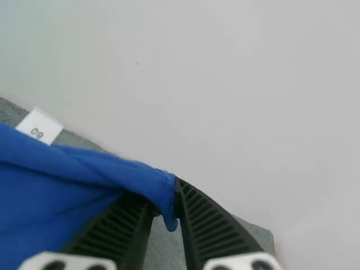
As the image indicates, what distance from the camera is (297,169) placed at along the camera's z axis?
42.2 cm

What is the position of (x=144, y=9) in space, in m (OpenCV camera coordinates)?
(-0.047, -0.143, 0.289)

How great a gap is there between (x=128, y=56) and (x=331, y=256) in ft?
1.568

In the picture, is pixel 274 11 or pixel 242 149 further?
pixel 242 149

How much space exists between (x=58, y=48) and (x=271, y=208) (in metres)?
0.435

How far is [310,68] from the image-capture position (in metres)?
0.324

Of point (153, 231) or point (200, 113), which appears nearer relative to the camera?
point (153, 231)

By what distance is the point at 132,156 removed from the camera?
1.310 feet

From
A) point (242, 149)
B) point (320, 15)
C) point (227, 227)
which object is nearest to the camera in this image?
point (227, 227)

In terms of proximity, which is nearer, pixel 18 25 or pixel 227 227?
pixel 227 227

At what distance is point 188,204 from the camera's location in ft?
0.348

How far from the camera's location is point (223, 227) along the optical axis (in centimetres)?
9.2

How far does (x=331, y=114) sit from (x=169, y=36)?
0.247m

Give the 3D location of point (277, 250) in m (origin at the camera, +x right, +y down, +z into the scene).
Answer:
(0.178, 0.222, 0.491)

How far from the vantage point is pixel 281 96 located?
1.141 feet

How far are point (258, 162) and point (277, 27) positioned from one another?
0.208m

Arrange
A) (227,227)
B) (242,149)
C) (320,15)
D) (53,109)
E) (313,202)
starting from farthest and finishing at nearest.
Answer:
(313,202), (242,149), (53,109), (320,15), (227,227)

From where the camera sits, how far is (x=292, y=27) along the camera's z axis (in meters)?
0.297

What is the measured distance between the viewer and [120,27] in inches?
11.70

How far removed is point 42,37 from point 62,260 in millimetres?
308

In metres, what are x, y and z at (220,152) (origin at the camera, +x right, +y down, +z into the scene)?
(0.057, 0.028, 0.409)

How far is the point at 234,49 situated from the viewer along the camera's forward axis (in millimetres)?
314
